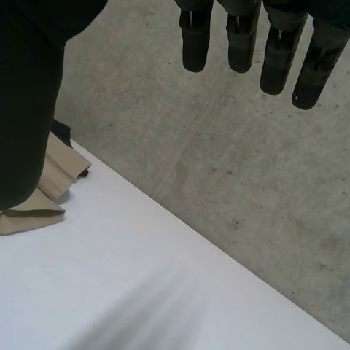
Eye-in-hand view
dist the surface at 112,316 to the surface at 327,337	46.7 cm
lens-to-tan garment at pixel 27,212 distance	41.7 cm
the surface at 303,166 distance to camera	60.7 cm
